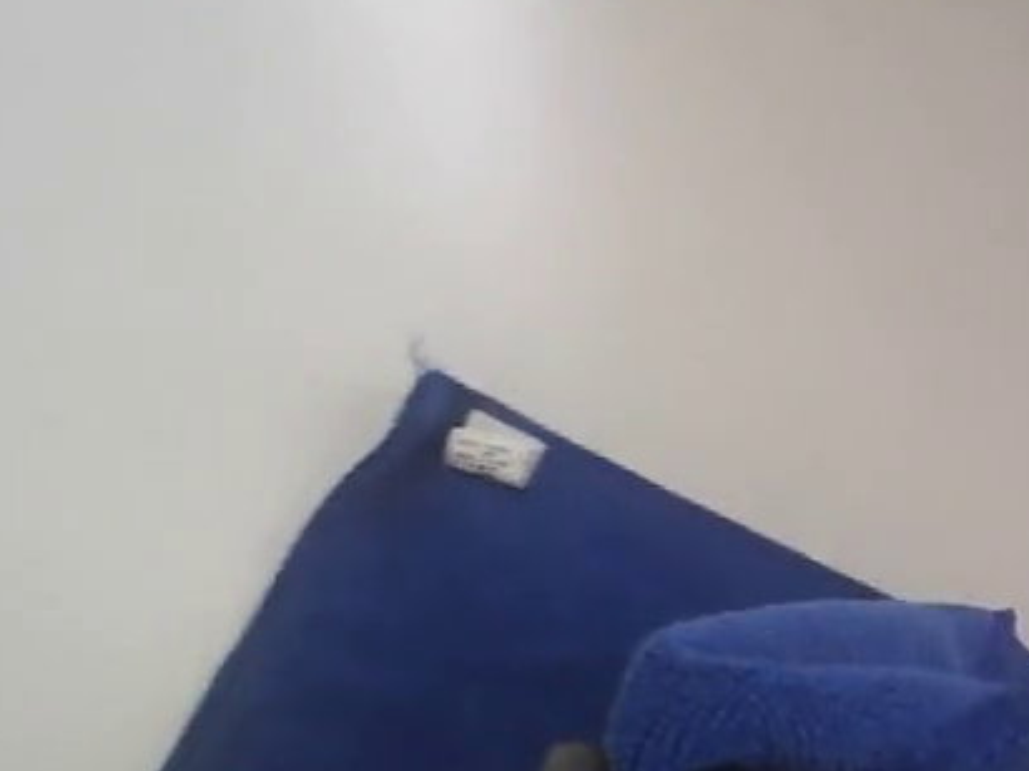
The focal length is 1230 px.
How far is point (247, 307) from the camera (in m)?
0.41
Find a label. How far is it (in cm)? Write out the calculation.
Pixel: (493, 453)
Opposite edges: (451, 431), (535, 471)
Size in pixels = sqrt((535 - 451)^2 + (471 - 431)^2) = 93 px
True size ≈ 3.0 cm
Distance = focal length * true size / size in pixels = 1230 * 3.0 / 93 = 39.7 cm
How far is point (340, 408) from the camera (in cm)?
39.6
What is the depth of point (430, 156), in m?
0.44
